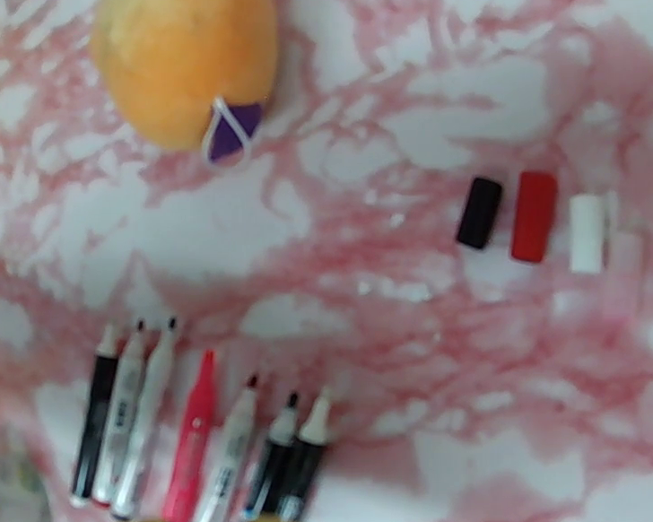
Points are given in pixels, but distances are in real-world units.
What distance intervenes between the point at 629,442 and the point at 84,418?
328 millimetres

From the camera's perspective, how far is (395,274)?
0.29m

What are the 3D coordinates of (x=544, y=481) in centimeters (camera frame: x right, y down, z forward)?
(9.9, 9.4, 23.4)

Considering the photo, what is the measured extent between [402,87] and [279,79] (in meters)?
0.08

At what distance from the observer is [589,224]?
0.23 metres

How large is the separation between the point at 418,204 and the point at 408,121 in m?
0.04

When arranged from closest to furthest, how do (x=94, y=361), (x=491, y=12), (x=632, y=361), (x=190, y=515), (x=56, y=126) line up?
(x=632, y=361), (x=491, y=12), (x=190, y=515), (x=94, y=361), (x=56, y=126)

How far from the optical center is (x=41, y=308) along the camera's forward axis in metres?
0.43

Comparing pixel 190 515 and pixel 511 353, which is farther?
pixel 190 515

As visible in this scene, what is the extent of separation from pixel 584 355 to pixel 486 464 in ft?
0.21

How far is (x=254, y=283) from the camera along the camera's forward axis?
33.1cm

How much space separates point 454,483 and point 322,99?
0.21 m

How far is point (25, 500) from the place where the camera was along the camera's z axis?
15.13 inches

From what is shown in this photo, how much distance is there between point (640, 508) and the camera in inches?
8.20

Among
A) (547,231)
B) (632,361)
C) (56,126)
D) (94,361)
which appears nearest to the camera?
(632,361)

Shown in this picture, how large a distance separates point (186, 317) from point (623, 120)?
0.27 m

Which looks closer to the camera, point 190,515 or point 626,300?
point 626,300

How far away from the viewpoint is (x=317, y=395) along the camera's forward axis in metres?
0.30

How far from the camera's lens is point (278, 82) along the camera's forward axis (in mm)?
343

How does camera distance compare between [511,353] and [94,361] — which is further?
[94,361]

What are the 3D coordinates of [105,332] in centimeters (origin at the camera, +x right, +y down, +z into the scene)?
(-14.3, 4.7, 37.3)

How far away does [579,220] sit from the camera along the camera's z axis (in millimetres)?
233

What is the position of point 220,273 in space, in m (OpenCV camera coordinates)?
(-0.061, 0.007, 0.345)
